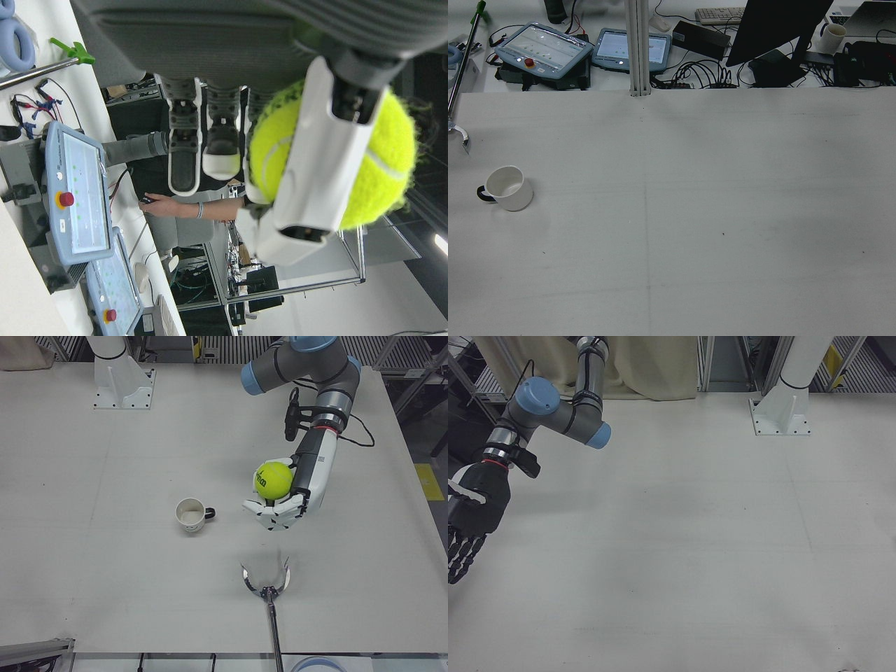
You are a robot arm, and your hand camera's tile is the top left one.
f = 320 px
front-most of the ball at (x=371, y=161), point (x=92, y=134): the ball at (x=371, y=161)
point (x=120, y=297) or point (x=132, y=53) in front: point (x=132, y=53)
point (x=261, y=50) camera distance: 8.2 cm
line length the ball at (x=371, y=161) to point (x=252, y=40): 4.5 cm
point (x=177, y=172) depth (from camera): 20.3 cm
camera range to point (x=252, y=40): 7.8 cm
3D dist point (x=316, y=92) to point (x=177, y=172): 14.2 cm
